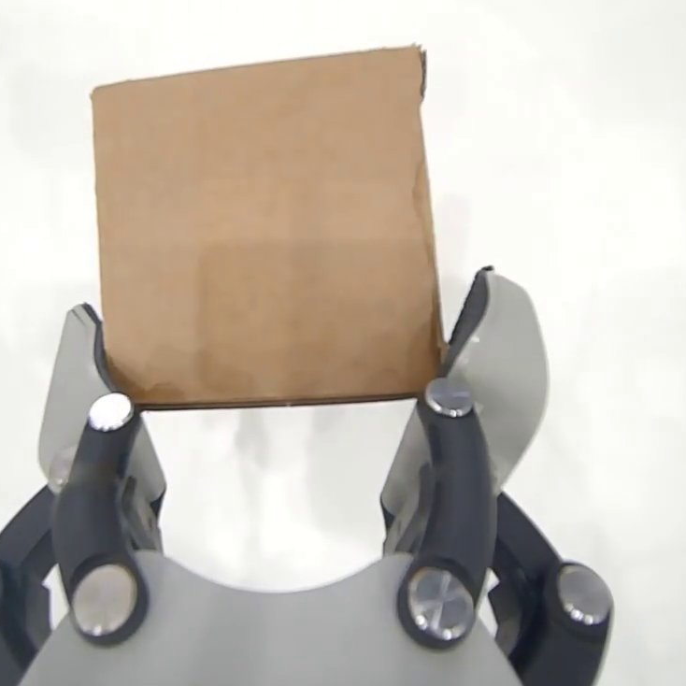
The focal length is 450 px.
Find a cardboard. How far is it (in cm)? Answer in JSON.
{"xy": [267, 249], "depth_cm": 10.4}
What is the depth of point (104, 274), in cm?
10.7
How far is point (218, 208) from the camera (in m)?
0.105
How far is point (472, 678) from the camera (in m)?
0.049
